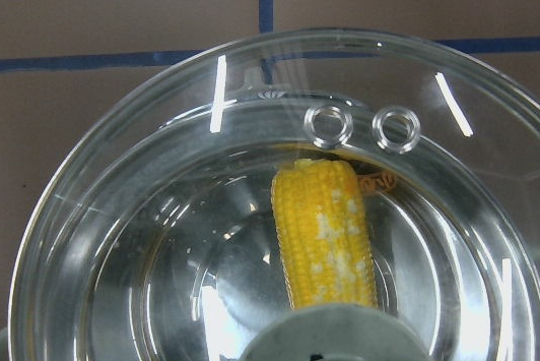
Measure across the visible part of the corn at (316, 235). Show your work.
Physical size ≈ 4.9 cm
Endpoints: (279, 242), (365, 228)
Size in the image = √((365 − 279)² + (242 − 228)²) = 87 px
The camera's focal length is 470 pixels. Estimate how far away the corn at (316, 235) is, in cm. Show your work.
Depth = focal length × physical size ÷ size in the image = 470 × 4.9 ÷ 87 = 26.5 cm
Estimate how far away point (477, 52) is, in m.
0.331
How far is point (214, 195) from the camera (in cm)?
27.5
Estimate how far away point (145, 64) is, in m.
0.335
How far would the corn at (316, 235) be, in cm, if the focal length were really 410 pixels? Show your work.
Depth = focal length × physical size ÷ size in the image = 410 × 4.9 ÷ 87 = 23.1 cm
